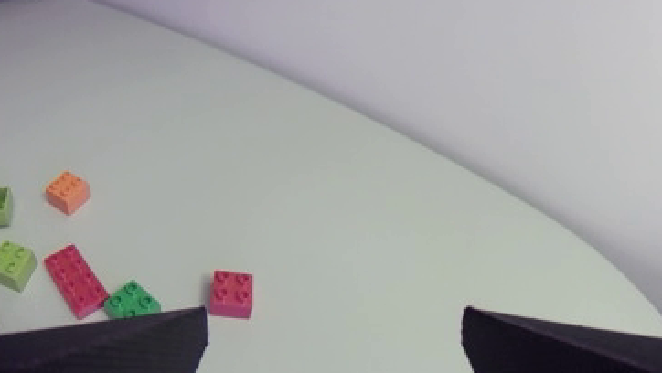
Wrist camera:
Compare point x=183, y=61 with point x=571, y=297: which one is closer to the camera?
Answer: point x=571, y=297
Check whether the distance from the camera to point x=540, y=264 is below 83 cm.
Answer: yes
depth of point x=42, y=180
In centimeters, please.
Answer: 34.5
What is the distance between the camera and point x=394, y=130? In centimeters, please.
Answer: 64.0
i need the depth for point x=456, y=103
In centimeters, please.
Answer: 57.8
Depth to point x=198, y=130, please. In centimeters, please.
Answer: 47.7
